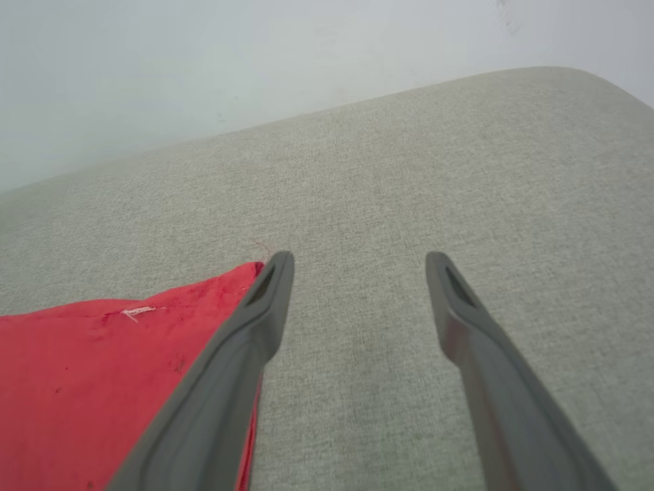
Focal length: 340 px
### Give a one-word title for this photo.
Fabric

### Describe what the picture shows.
Two grey gripper fingers reach over a grey fabric-like surface with a red cloth lying on the left and a pale wall behind.

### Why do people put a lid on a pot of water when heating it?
A lid keeps the heat in so the water boils faster.

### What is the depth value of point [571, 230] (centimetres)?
17.9

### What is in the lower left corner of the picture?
It is a piece of red cloth with some loose threads.

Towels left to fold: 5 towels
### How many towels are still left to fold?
There are 5 towels left to fold.

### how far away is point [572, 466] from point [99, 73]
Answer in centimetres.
65.7

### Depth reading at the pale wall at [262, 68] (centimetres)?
50.7

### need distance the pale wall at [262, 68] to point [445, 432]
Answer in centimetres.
52.8

